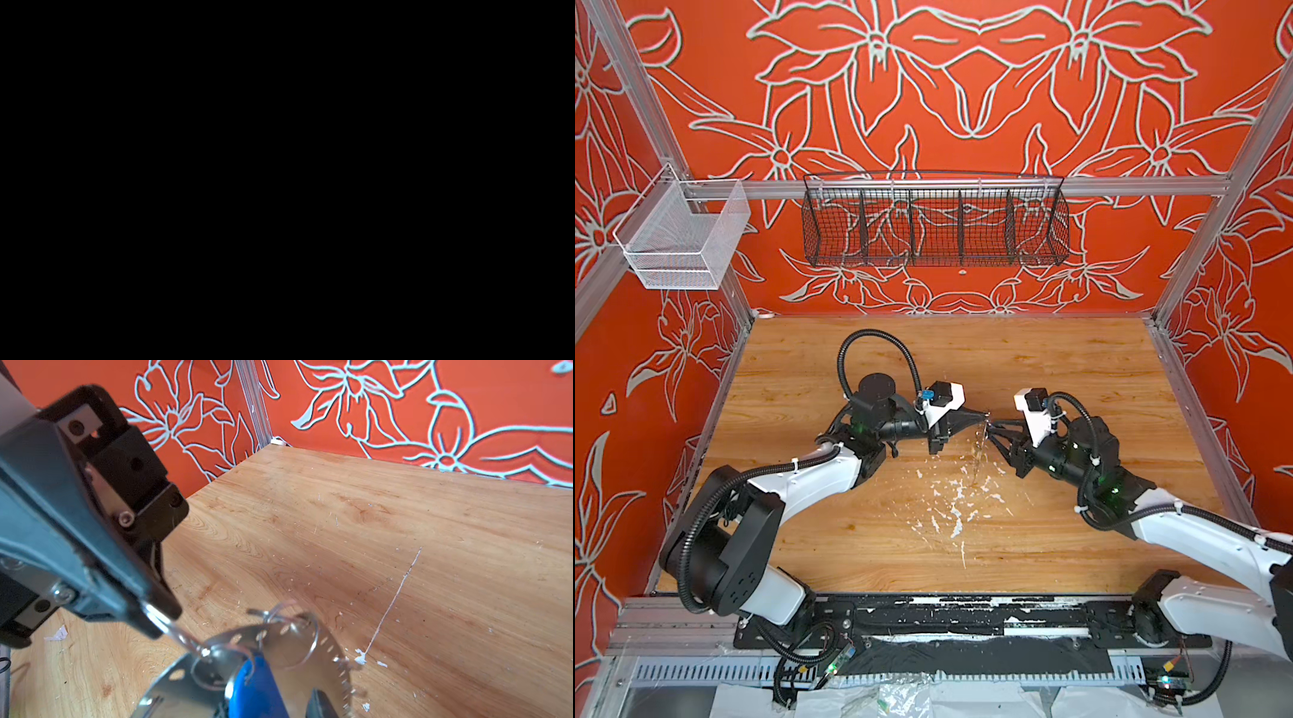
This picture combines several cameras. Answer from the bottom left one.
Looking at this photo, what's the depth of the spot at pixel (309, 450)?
71.9 centimeters
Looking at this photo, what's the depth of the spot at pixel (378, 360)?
51.9 centimeters
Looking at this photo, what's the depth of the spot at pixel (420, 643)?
28.5 centimeters
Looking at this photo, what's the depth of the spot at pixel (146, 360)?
60.0 centimeters
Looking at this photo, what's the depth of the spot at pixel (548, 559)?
32.4 centimeters
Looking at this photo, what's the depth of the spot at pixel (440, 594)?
32.1 centimeters
